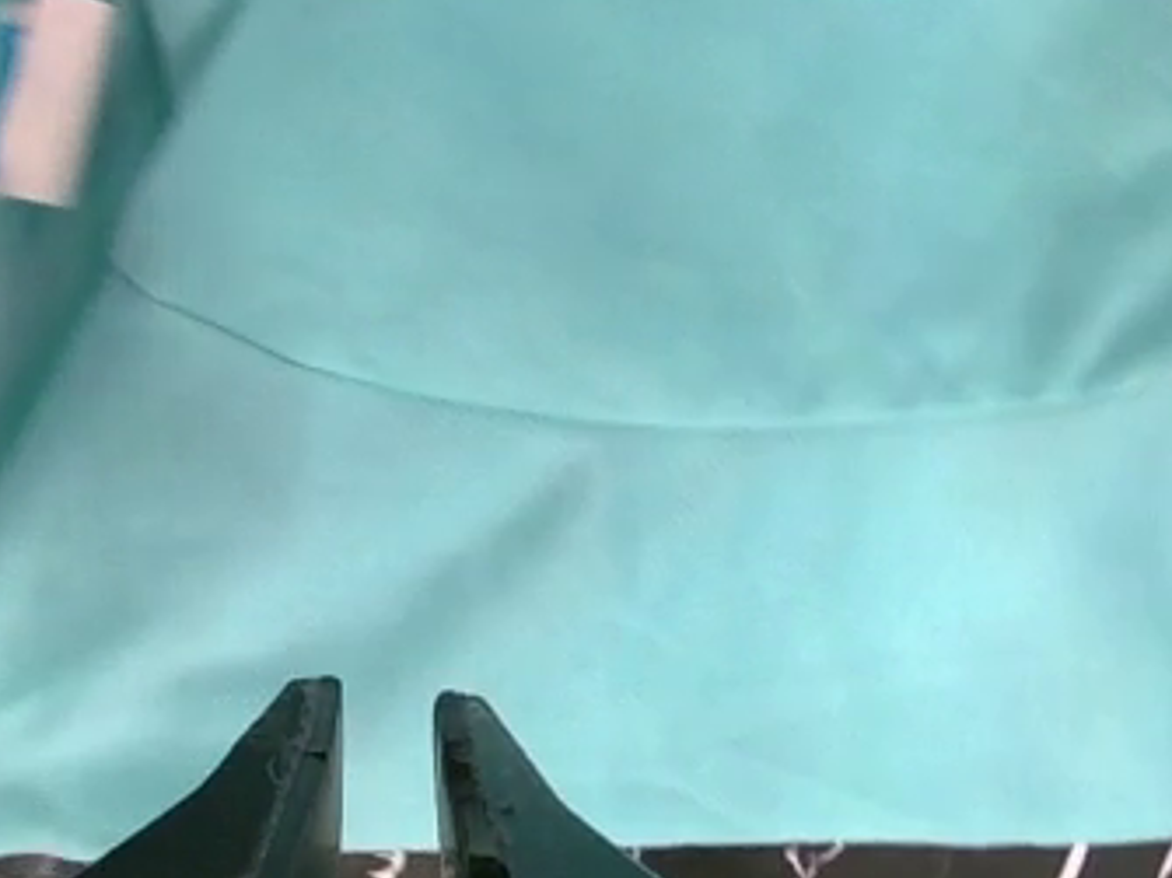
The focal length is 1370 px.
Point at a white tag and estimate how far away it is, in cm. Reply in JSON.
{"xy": [54, 29], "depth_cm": 16.0}
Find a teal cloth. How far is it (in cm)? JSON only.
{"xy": [792, 246], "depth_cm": 20.2}
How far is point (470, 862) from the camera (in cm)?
9.4
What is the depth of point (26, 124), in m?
0.163
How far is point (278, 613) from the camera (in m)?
0.196
